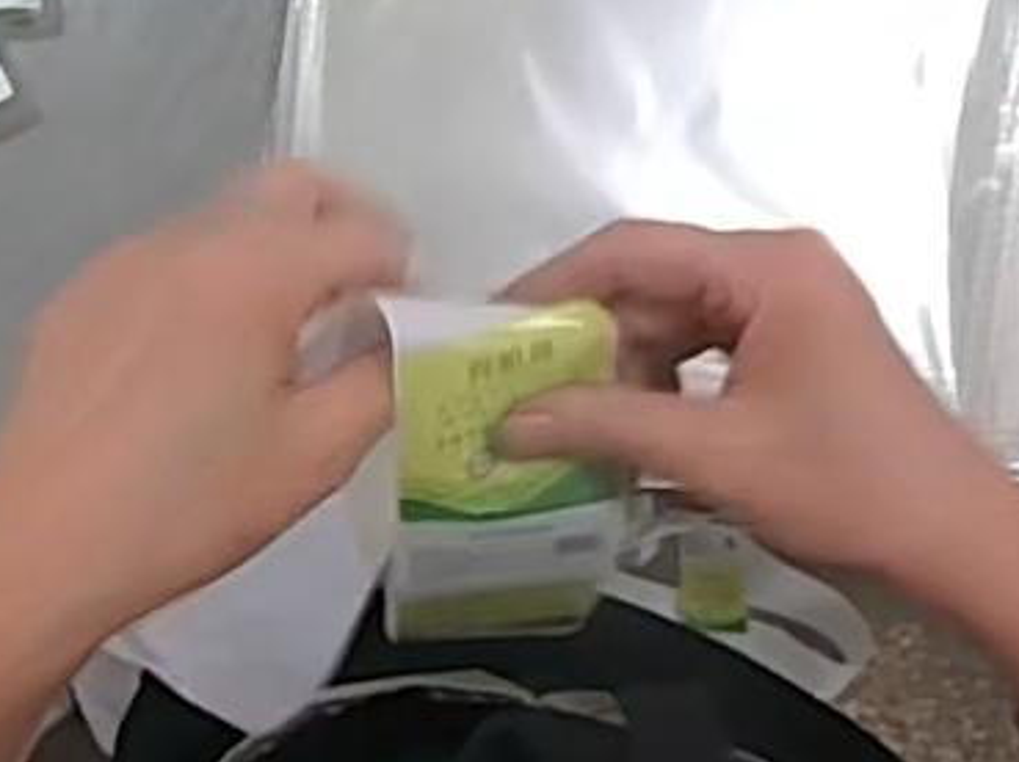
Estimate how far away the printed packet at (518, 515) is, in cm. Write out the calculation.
Edges: (498, 303), (498, 638)
Actual size: about 8.7 cm
Size in pixels = 638 - 303 = 335 px
Focal length: about 1570 px
Distance = focal length * actual size / size in pixels = 1570 * 8.7 / 335 = 40.8 cm
